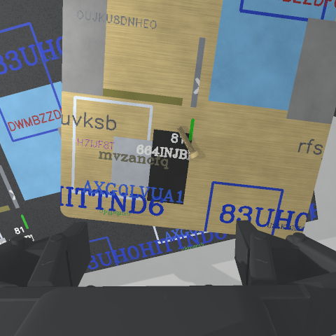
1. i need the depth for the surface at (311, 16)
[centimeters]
That's 36.7 centimeters.
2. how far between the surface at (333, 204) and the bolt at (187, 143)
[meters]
About 1.087 meters.
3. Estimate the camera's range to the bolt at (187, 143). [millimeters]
The depth is 406 millimeters.
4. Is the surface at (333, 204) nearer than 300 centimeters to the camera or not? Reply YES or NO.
YES.
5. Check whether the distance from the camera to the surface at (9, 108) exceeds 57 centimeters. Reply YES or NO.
NO.
